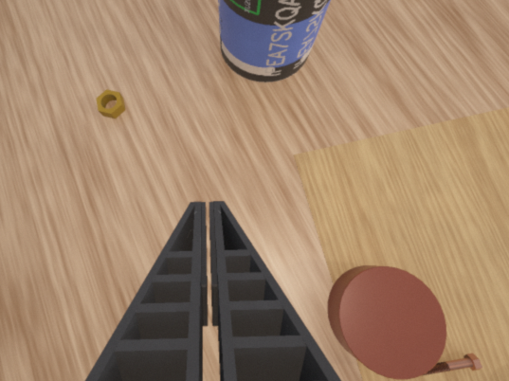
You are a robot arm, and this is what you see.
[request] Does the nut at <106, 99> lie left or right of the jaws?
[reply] left
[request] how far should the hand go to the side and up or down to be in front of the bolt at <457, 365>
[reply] right by 14.7 centimeters, down by 12.3 centimeters
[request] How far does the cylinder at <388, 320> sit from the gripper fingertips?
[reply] about 14.2 centimeters
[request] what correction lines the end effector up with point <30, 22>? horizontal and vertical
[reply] left by 15.8 centimeters, up by 4.4 centimeters
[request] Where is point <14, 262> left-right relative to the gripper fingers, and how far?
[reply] left by 13.8 centimeters
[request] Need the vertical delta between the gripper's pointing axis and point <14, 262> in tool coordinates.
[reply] down by 10.1 centimeters
